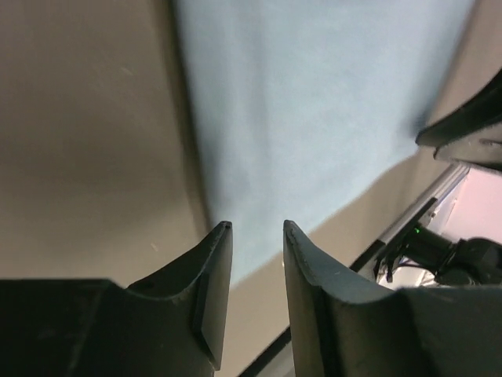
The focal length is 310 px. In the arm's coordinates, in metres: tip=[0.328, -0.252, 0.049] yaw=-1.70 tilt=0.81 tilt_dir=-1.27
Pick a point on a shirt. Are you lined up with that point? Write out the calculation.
Shirt: pixel (314, 110)
Going straight down, the gripper lands at: (223, 205)
Offset right in the picture ≈ 0.067 m
Offset up in the picture ≈ 0.038 m
Picture right, in the arm's axes = (cos(yaw), sin(yaw)) = (cos(-1.70), sin(-1.70)) = (-0.129, -0.992)
Picture up, in the arm's axes = (-sin(yaw), cos(yaw)) = (0.992, -0.129)
Move = offset right × picture right + offset up × picture up = 0.067 × (-0.129, -0.992) + 0.038 × (0.992, -0.129) = (0.029, -0.071) m
Goal = tip + move = (0.328, -0.252) + (0.029, -0.071) = (0.357, -0.323) m
Length of the move = √(0.029² + (-0.071)²) = 0.077 m
Lined up (within 0.02 m)? 0.077 ≥ 0.02, so no
